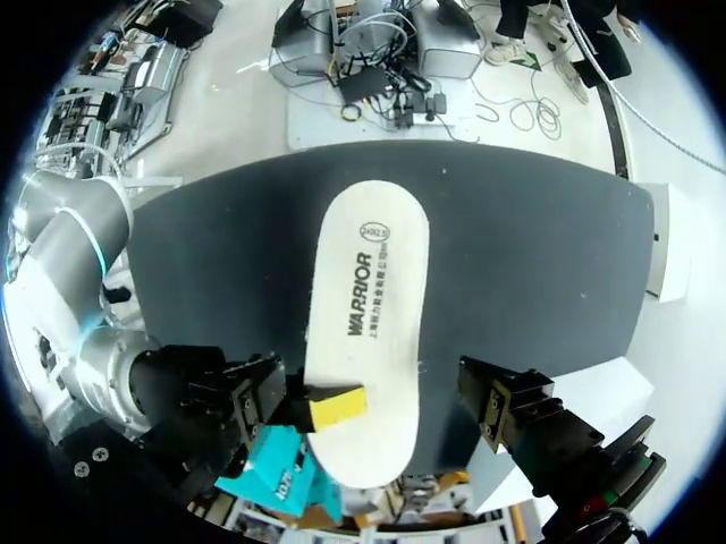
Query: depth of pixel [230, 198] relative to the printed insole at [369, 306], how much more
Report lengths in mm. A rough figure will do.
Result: 143 millimetres
